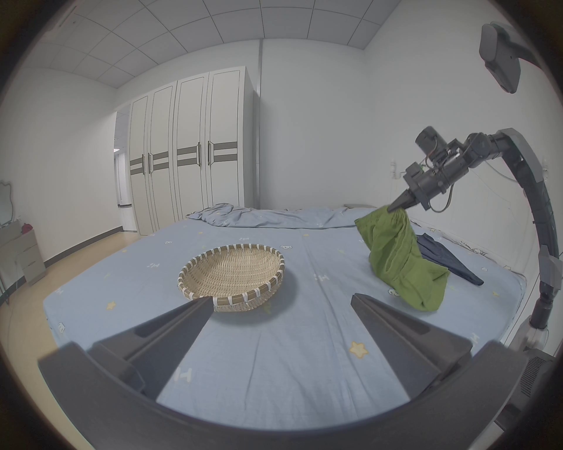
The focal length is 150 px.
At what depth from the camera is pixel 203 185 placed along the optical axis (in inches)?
55.24

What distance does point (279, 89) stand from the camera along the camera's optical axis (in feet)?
5.013

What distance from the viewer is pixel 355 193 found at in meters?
1.904

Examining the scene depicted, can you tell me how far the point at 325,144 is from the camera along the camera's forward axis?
5.698ft

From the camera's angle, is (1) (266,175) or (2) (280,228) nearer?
(2) (280,228)

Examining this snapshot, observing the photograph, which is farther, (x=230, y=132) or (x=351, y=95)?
(x=351, y=95)

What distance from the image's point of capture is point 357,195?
6.266 ft

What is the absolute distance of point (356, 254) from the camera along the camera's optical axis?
0.589m

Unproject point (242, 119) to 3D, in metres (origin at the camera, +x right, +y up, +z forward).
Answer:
(-0.357, 0.987, 1.232)

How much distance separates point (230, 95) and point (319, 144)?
1.153 metres

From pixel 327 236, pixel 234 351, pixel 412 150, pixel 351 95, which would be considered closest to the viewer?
pixel 234 351

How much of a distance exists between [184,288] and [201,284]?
4.17 inches

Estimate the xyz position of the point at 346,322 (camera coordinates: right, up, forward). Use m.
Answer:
(0.144, -0.213, 0.281)

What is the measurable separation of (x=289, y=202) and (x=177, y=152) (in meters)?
1.432

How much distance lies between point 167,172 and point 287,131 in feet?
4.808

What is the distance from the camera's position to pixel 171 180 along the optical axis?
54.28 inches

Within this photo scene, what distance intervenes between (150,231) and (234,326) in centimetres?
198.8

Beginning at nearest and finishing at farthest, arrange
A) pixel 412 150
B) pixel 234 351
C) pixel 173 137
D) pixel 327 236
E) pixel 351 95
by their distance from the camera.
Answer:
pixel 234 351, pixel 327 236, pixel 412 150, pixel 173 137, pixel 351 95

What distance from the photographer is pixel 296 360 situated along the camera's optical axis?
8.10 inches

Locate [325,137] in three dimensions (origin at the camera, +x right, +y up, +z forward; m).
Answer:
(0.565, 1.096, 1.710)

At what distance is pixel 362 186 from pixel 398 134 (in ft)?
2.738

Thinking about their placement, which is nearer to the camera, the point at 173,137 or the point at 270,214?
the point at 270,214

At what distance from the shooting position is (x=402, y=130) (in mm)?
1086
